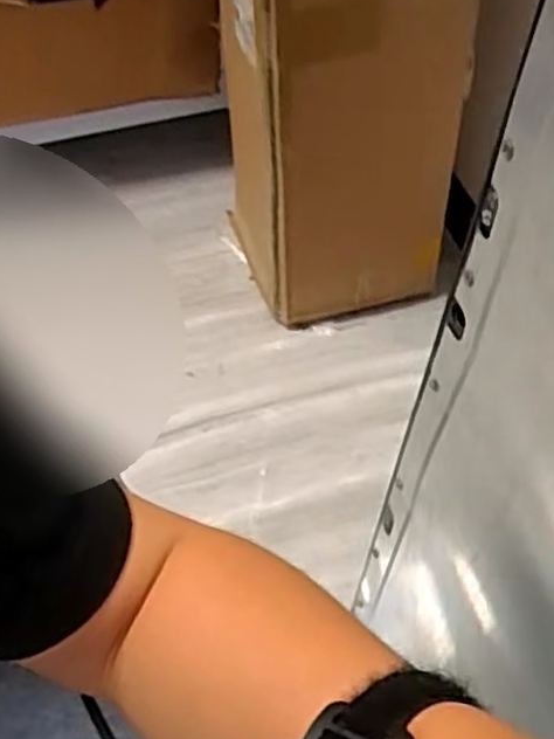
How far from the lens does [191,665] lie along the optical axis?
29.1 centimetres

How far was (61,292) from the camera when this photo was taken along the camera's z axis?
1.023m

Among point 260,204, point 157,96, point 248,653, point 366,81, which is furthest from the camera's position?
point 260,204

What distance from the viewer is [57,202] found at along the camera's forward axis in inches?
43.52

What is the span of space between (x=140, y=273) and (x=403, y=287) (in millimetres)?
341

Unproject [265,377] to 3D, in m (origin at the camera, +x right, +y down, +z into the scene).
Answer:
(-0.014, 0.009, 0.964)

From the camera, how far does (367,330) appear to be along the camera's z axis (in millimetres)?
1004

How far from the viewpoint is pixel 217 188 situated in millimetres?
1133

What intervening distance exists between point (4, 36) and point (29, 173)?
0.572ft

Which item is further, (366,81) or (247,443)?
(247,443)

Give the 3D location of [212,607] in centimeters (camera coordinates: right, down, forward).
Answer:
(-2.4, 8.6, 29.7)

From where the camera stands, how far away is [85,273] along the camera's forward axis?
104.4 centimetres

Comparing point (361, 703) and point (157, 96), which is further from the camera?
point (157, 96)

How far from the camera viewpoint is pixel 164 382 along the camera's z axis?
95.4 cm

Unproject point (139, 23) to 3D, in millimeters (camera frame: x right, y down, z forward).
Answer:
(-161, -404, 952)

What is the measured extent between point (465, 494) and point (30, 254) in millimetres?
776

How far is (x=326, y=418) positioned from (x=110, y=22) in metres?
0.529

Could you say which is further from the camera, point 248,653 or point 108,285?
point 108,285

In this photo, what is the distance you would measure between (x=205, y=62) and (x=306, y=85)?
0.318 m

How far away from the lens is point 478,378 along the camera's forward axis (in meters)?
0.388

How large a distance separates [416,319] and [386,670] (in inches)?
30.82

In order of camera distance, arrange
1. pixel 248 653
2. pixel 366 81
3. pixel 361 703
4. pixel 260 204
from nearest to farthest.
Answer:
1. pixel 361 703
2. pixel 248 653
3. pixel 366 81
4. pixel 260 204

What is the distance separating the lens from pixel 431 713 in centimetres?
23.3
